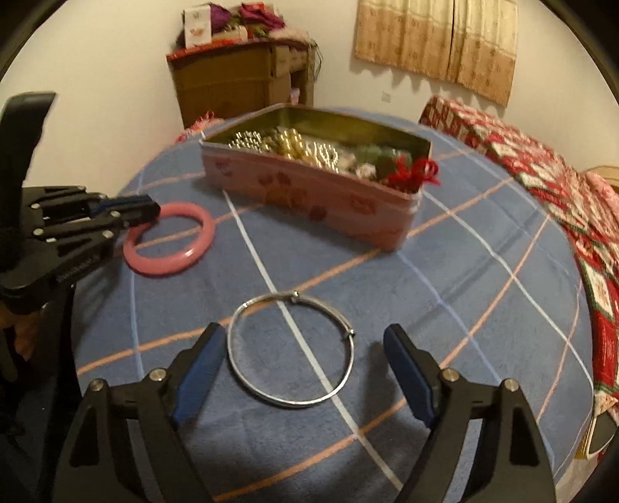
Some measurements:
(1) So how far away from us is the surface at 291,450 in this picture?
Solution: 8.5 cm
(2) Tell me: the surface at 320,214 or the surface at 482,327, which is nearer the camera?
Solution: the surface at 482,327
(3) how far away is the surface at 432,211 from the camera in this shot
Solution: 19.8 cm
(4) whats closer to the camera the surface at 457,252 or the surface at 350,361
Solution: the surface at 350,361
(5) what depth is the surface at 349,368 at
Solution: 11.3 cm
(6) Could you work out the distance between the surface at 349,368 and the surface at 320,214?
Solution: 11.0 cm
